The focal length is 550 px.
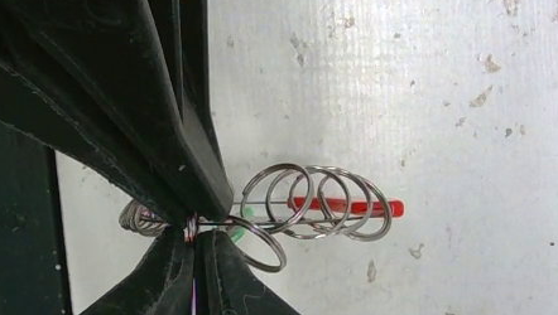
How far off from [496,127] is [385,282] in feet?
0.298

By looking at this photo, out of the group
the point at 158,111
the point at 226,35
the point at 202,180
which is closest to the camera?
the point at 158,111

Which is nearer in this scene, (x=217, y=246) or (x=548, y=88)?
(x=217, y=246)

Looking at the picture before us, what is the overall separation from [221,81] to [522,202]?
15.5 cm

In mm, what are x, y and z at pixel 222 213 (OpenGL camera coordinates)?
(-15, -15, -141)

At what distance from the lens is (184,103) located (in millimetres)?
128

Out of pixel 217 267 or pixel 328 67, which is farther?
pixel 328 67

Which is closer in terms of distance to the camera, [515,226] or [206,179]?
[206,179]

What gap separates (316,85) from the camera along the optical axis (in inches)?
10.65

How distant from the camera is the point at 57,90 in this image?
0.319 ft

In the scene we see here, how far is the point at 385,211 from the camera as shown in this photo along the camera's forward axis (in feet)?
0.903

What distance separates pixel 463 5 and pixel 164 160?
0.198 metres

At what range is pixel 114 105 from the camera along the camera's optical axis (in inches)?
4.04

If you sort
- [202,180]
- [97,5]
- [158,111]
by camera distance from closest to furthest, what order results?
[97,5]
[158,111]
[202,180]

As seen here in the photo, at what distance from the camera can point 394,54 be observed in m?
0.270

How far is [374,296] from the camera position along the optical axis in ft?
0.920

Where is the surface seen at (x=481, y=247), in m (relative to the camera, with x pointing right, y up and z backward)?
(0.097, -0.044, -0.279)

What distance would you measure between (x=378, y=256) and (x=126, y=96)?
20.2 centimetres

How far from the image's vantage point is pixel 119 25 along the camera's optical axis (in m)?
0.088

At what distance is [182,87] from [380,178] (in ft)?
0.557

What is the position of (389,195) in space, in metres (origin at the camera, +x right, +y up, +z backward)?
(0.052, -0.019, -0.276)

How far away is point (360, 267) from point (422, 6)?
5.05 inches

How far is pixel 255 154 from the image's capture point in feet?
0.895
